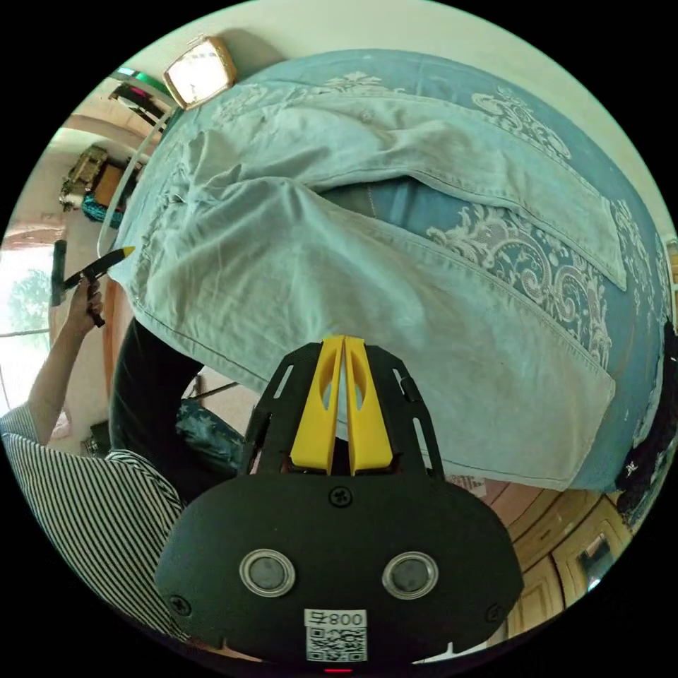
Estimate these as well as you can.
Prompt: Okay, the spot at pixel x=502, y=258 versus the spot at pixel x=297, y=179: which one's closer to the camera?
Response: The spot at pixel x=502, y=258

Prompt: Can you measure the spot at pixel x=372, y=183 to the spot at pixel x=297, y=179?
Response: 13.6 cm

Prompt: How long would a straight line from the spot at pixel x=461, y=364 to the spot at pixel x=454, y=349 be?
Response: 2.3 cm

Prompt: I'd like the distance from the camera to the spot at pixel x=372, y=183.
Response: 26.3 cm

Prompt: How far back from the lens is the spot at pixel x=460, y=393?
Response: 23.7 cm

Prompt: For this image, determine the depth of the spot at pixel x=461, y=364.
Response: 24.2 cm

